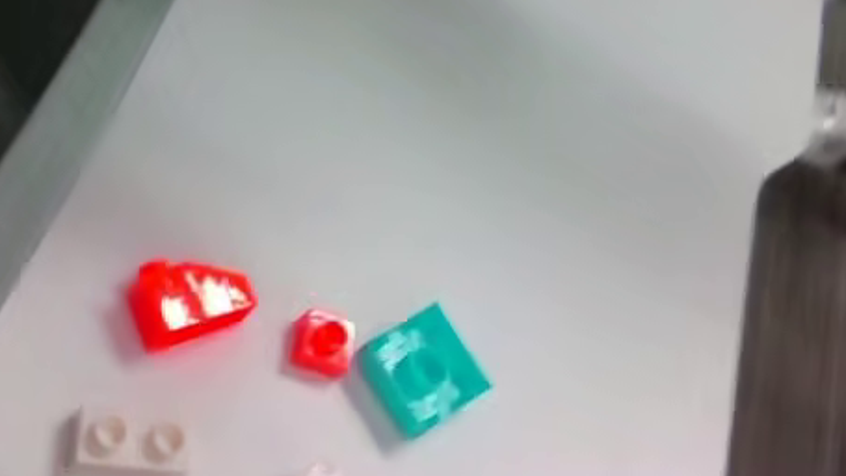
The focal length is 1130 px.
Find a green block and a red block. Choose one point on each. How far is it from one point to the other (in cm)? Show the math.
Green block: pixel (419, 367), depth ≈ 35.2 cm
Red block: pixel (183, 302), depth ≈ 32.6 cm
Difference in the image plane ≈ 7.5 cm
Depth difference = 35.2 − 32.6 = 2.6 cm
Distance = √(difference in the image plane² + depth difference²) = √(7.5² + 2.6²) = 7.9 cm
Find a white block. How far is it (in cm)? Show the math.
Pixel: (118, 447)
Opposite edges: (71, 442), (187, 461)
Size in the image = √((187 − 71)² + (461 − 442)²) = 118 px
Actual size ≈ 3.2 cm
Depth = focal length × actual size ÷ size in the image = 1130 × 3.2 ÷ 118 = 30.6 cm
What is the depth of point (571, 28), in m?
0.483
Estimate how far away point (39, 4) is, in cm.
32.0
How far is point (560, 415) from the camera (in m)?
0.374
